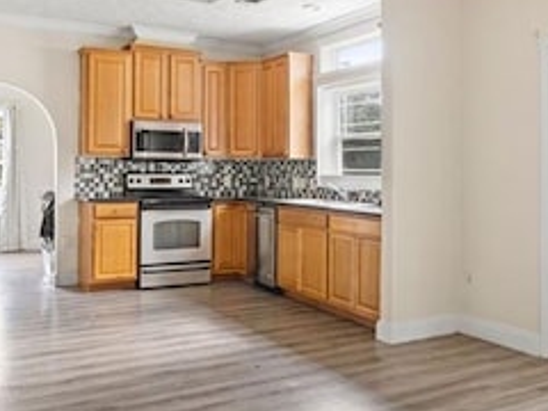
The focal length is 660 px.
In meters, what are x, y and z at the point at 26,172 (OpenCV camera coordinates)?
(-3.76, -0.53, 10.32)

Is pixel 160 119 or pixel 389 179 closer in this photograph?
pixel 389 179

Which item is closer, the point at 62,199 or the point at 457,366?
the point at 457,366

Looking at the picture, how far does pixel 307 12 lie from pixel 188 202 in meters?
2.38

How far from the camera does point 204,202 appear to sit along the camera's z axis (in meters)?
7.24

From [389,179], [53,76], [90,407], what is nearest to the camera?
[90,407]

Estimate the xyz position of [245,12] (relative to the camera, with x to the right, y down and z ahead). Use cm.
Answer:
(-26, -188, 630)

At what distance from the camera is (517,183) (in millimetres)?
4489

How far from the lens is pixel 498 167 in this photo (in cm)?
464

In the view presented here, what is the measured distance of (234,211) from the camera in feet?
24.6

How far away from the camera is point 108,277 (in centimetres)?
695

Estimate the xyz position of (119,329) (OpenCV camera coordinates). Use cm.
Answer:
(-119, 96, 527)

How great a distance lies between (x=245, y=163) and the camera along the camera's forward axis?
826 centimetres

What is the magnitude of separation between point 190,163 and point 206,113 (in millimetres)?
637

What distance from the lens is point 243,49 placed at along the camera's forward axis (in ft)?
26.3

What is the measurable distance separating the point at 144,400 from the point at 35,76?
4.36 metres

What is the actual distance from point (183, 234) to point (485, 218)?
350 centimetres

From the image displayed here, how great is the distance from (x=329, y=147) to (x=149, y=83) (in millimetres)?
2086

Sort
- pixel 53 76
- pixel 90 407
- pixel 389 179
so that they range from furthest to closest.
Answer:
pixel 53 76
pixel 389 179
pixel 90 407

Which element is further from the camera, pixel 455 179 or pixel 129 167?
pixel 129 167

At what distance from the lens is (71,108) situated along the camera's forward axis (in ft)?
23.3

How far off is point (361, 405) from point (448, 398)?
19.4 inches

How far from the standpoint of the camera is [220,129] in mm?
7753
